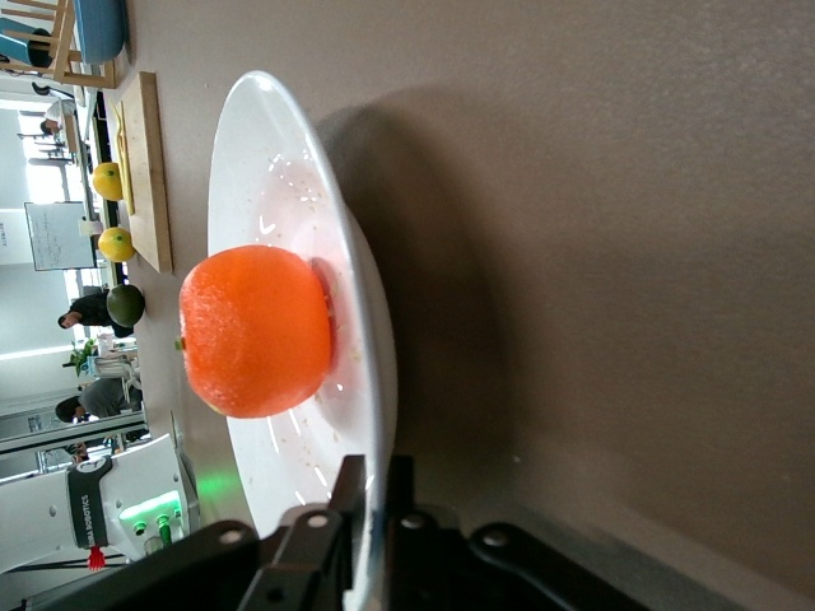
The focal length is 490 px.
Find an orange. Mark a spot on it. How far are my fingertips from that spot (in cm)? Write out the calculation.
Where the fingertips would meet: pixel (378, 487), depth: about 16.4 cm
Orange: pixel (255, 330), depth: about 18.1 cm
Forward = object depth - fingertip depth = 18.1 - 16.4 = 1.7 cm
Right of the fingertips: about -4.6 cm
Down from the fingertips: about -5.1 cm
Distance = sqrt(forward^2 + right^2 + down^2) = sqrt(1.7^2 + (-4.6)^2 + (-5.1)^2) = 7.1 cm
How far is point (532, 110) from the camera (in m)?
0.124
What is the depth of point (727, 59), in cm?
8.7
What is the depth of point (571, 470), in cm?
12.7
